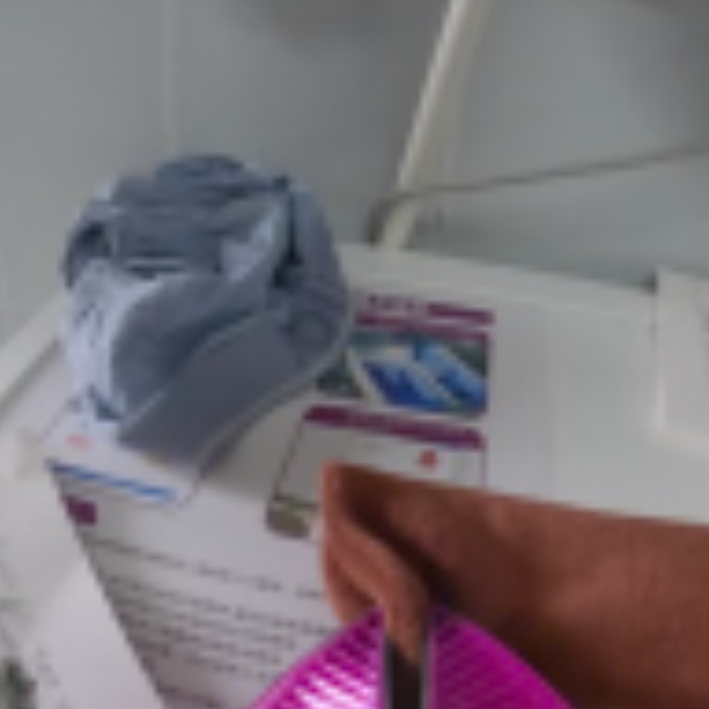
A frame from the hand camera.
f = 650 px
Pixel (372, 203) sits 0.438m from the camera.
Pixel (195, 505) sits 0.235m from the camera.
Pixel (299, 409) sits 0.284m from the camera.
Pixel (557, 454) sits 0.269m from the camera.
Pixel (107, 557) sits 0.210m from the camera.
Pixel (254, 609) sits 0.199m from the camera.
